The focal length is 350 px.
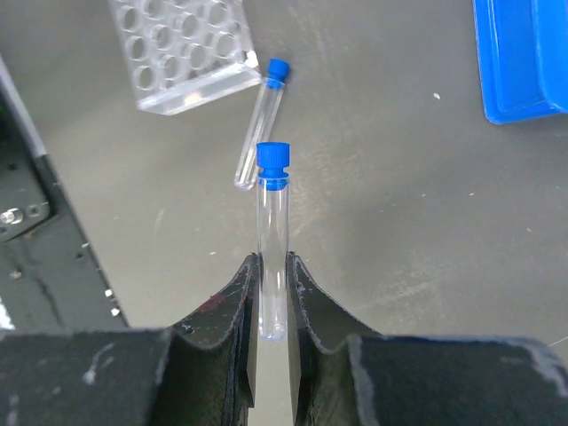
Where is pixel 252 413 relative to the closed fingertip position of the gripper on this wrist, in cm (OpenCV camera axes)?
(-0.3, 2.4, -7.1)

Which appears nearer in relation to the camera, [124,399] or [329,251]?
[124,399]

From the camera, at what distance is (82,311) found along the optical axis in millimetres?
298

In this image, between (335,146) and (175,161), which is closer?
(335,146)

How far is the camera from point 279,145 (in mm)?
123

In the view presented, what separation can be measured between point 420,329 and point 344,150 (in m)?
0.13

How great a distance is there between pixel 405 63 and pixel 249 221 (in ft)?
0.47

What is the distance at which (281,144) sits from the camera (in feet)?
0.41

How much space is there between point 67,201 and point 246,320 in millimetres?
269

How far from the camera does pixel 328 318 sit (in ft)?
0.27

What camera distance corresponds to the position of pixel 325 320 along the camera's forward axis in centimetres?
8.0

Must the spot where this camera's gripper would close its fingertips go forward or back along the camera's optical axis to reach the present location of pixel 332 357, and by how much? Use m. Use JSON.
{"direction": "back", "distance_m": 0.110}

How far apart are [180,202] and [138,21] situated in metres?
0.12

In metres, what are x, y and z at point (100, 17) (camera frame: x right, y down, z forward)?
(-0.137, -0.149, 0.257)

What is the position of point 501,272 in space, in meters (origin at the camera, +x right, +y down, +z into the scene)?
(0.135, 0.035, 0.214)

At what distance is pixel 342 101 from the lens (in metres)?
0.22

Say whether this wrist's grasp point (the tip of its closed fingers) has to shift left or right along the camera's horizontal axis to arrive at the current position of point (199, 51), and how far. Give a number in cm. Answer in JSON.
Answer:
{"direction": "left", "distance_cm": 4.8}

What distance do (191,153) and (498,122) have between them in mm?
199

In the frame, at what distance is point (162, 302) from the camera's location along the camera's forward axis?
0.28 meters

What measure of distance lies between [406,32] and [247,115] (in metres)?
0.11

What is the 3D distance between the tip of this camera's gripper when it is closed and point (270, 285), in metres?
0.01

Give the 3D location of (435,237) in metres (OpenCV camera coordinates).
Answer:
(0.096, 0.014, 0.221)

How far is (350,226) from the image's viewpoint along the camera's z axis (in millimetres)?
233

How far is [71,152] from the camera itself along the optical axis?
28.1 centimetres

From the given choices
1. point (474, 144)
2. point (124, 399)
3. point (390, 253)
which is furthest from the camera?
point (390, 253)

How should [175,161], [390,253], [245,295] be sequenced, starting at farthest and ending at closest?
[175,161], [390,253], [245,295]

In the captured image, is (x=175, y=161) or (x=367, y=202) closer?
(x=367, y=202)
